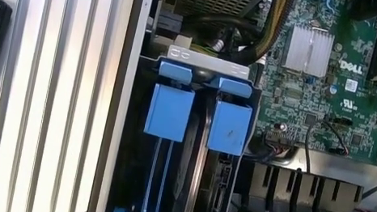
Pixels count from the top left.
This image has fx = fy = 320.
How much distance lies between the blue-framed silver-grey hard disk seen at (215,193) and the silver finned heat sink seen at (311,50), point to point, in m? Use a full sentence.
The distance of the blue-framed silver-grey hard disk seen at (215,193) from the silver finned heat sink seen at (311,50) is about 0.205 m.

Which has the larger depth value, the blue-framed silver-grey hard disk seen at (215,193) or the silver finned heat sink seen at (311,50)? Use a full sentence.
Given the blue-framed silver-grey hard disk seen at (215,193) and the silver finned heat sink seen at (311,50), the farther one from the lens is the silver finned heat sink.

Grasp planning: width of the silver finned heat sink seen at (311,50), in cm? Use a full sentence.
The true width of the silver finned heat sink seen at (311,50) is 4.7 cm.

